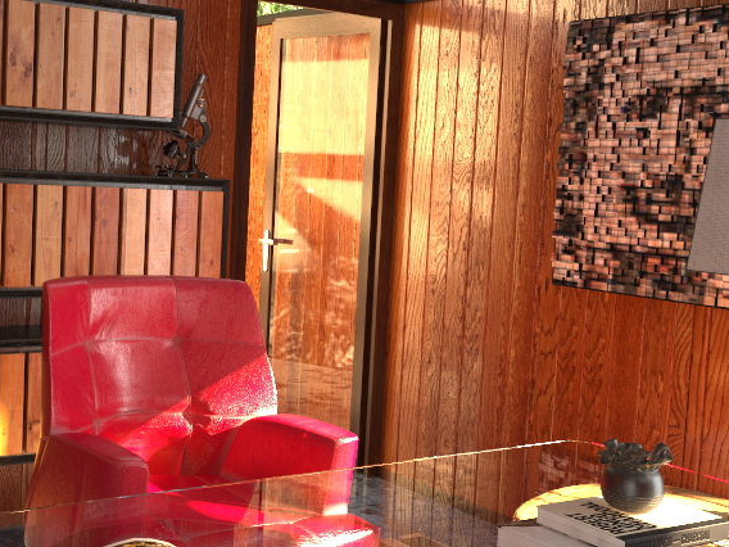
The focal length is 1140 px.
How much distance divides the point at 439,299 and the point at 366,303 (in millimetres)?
393

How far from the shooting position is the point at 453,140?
4321mm

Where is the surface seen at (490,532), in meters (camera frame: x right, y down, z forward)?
(0.22, 0.44, 1.97)

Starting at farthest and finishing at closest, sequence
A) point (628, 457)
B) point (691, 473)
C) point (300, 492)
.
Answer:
point (691, 473) → point (300, 492) → point (628, 457)

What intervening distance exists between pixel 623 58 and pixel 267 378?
1582mm

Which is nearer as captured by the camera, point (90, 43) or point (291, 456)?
point (291, 456)

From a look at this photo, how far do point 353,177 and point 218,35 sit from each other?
36.3 inches

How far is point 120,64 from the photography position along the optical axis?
3.52 meters

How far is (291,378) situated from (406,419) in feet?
2.18

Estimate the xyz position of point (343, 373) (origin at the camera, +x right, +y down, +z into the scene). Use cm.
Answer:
(-9, 42, 478)

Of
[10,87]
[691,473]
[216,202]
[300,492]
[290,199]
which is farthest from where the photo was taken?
[290,199]

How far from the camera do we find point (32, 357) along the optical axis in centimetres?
344

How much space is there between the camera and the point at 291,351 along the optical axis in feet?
16.4

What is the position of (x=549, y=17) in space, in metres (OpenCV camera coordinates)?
(0.63, -0.87, 3.92)

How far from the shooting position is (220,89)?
4093mm

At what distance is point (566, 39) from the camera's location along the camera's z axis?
12.7 ft

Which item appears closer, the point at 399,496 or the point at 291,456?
the point at 399,496

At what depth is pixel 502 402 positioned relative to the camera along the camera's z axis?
4117 mm

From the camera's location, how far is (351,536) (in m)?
1.90

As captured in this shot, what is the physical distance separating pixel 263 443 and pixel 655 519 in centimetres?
111

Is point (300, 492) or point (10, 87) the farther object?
point (10, 87)

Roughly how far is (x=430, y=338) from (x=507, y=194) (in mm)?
685

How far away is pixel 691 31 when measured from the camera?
3373 millimetres
